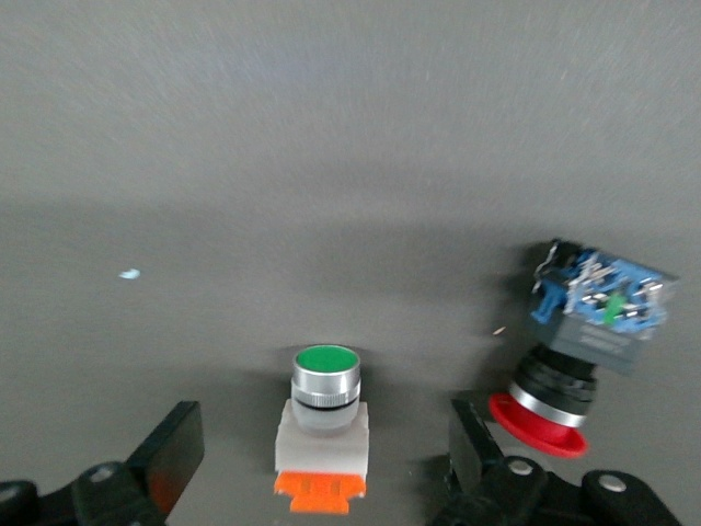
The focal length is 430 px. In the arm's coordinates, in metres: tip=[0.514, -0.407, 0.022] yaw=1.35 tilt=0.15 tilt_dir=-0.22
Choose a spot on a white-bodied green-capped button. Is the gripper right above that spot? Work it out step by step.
White-bodied green-capped button: at (321, 424)
Spot straight below the gripper: (327, 428)
Gap right in the image ≈ -0.002 m
Gap up in the image ≈ 0.004 m
Image right, in the arm's axes = (cos(yaw), sin(yaw)) = (cos(1.35), sin(1.35)) = (0.219, 0.976)
Image up, in the arm's axes = (-sin(yaw), cos(yaw)) = (-0.976, 0.219)
Move = gap right · image right + gap up · image up = -0.002 · (0.219, 0.976) + 0.004 · (-0.976, 0.219) = (-0.004, -0.001) m
New position = tip + move = (0.514, -0.407) + (-0.004, -0.001) = (0.510, -0.408) m
Length of the move = √((-0.004)² + (-0.001)²) = 0.004 m
Lined up (within 0.02 m)? 0.004 < 0.02, so yes
